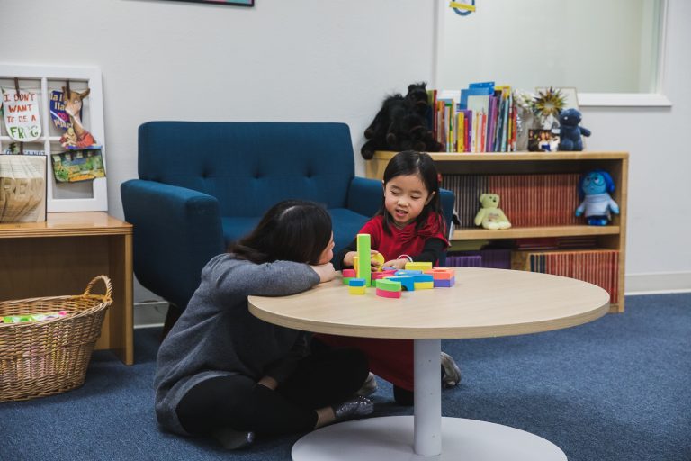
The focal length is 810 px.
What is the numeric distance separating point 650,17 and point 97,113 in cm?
273

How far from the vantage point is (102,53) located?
10.3ft

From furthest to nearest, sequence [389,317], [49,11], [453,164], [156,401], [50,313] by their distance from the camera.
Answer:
1. [453,164]
2. [49,11]
3. [50,313]
4. [156,401]
5. [389,317]

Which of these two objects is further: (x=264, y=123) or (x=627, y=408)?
(x=264, y=123)

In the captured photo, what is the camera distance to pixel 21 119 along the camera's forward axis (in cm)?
304

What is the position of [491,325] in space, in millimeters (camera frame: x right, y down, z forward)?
(257, 167, 1419)

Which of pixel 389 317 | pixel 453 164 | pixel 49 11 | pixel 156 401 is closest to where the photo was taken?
pixel 389 317

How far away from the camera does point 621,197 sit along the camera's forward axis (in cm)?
359

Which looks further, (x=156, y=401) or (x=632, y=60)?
(x=632, y=60)

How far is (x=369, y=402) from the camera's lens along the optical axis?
2160 millimetres

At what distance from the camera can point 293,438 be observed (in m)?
2.01

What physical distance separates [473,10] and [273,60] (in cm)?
99

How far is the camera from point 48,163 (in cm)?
309

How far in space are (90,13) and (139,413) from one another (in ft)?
5.49

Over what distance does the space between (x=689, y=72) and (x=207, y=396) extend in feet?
10.6

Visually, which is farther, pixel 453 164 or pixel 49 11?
pixel 453 164

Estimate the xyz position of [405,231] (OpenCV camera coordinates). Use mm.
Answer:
(169, 4, 2281)

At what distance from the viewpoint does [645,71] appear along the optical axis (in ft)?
13.4

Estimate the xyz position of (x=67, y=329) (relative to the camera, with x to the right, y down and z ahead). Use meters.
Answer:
(-0.82, 0.29, 2.38)

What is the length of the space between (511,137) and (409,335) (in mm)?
2261

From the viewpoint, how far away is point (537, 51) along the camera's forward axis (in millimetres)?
3867

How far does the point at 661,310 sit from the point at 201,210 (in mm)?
2224

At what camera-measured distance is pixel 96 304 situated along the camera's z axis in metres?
2.62
